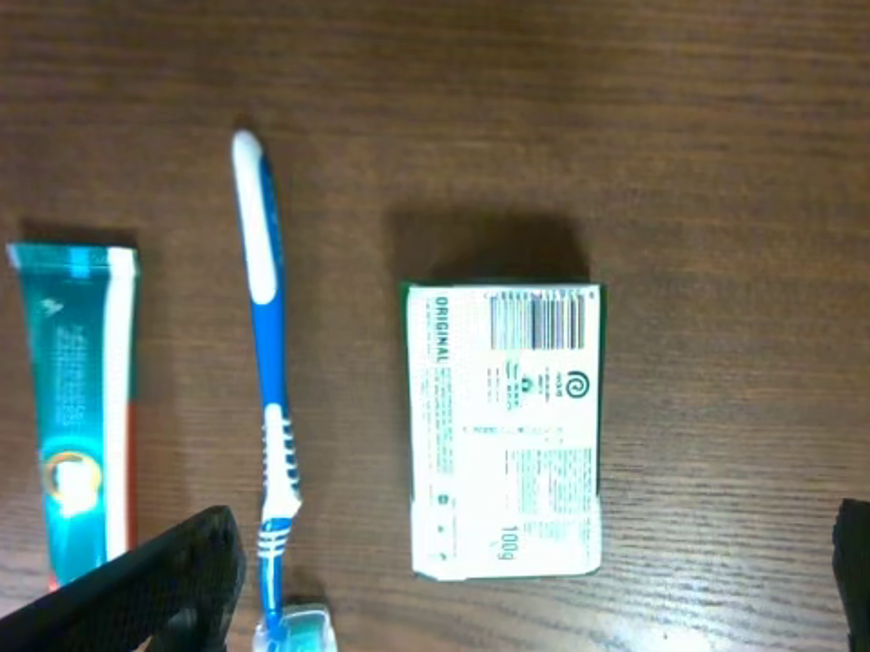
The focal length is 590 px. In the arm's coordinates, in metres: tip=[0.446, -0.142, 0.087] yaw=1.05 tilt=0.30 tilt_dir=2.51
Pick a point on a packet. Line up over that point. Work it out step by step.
Packet: pixel (502, 430)
Where the gripper would land: (514, 415)
Offset right in the image ≈ -0.002 m
Offset up in the image ≈ -0.004 m
Image right, in the arm's axes = (cos(yaw), sin(yaw)) = (cos(1.05), sin(1.05)) = (0.498, 0.867)
Image up, in the arm's axes = (-sin(yaw), cos(yaw)) = (-0.867, 0.498)
Move = offset right × image right + offset up × image up = -0.002 × (0.498, 0.867) + (-0.004) × (-0.867, 0.498) = (0.002, -0.004) m
New position = tip + move = (0.446, -0.142) + (0.002, -0.004) = (0.448, -0.146) m
Length of the move = √(0.002² + (-0.004)²) = 0.004 m
Lined up before moving (within 0.02 m)? 0.004 < 0.02, so yes
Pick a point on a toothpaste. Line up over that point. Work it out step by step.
Toothpaste: pixel (87, 417)
Where the gripper would land: (514, 415)
Offset right in the image ≈ -0.127 m
Offset up in the image ≈ -0.005 m
Image right, in the arm's axes = (cos(yaw), sin(yaw)) = (cos(1.05), sin(1.05)) = (0.498, 0.867)
Image up, in the arm's axes = (-sin(yaw), cos(yaw)) = (-0.867, 0.498)
Move = offset right × image right + offset up × image up = -0.127 × (0.498, 0.867) + (-0.005) × (-0.867, 0.498) = (-0.059, -0.113) m
New position = tip + move = (0.446, -0.142) + (-0.059, -0.113) = (0.387, -0.255) m
Length of the move = √((-0.059)² + (-0.113)²) = 0.127 m
Lined up before moving (within 0.02 m)? 0.127 ≥ 0.02, so no
